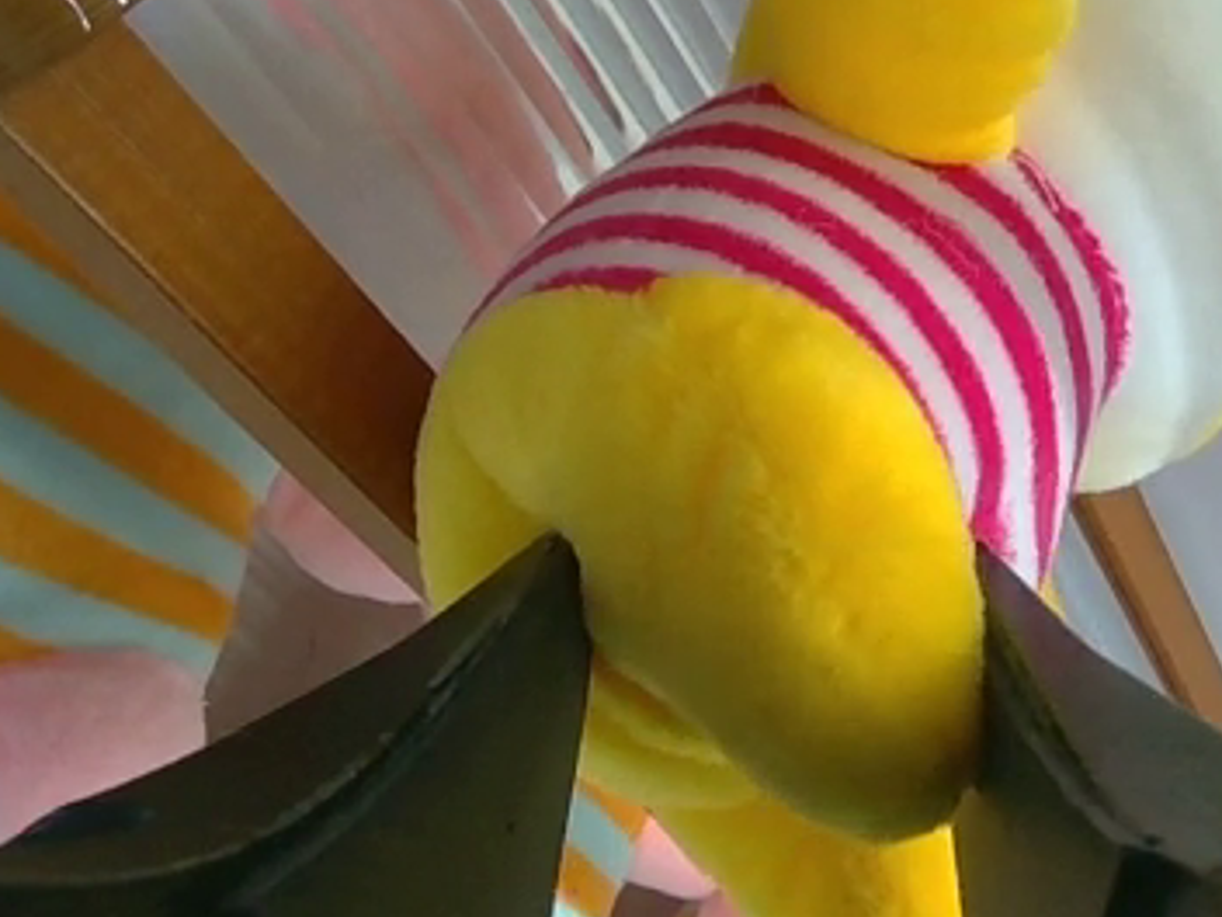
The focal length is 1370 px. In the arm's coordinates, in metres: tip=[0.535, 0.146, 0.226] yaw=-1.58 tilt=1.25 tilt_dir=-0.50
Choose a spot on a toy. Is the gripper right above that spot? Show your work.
Toy: pixel (1050, 154)
Spot straight below the gripper: (197, 548)
Gap right in the picture ≈ 0.013 m
Gap up in the picture ≈ 0.044 m
Picture right, in the arm's axes = (cos(yaw), sin(yaw)) = (cos(-1.58), sin(-1.58)) = (-0.009, -1.000)
Picture up, in the arm's axes = (-sin(yaw), cos(yaw)) = (1.000, -0.009)
Move = gap right × picture right + gap up × picture up = 0.013 × (-0.009, -1.000) + 0.044 × (1.000, -0.009) = (0.044, -0.013) m
New position = tip + move = (0.535, 0.146) + (0.044, -0.013) = (0.579, 0.133) m
Distance to move = √(0.044² + (-0.013)²) = 0.046 m
Lined up (within 0.02 m)? 0.046 ≥ 0.02, so no
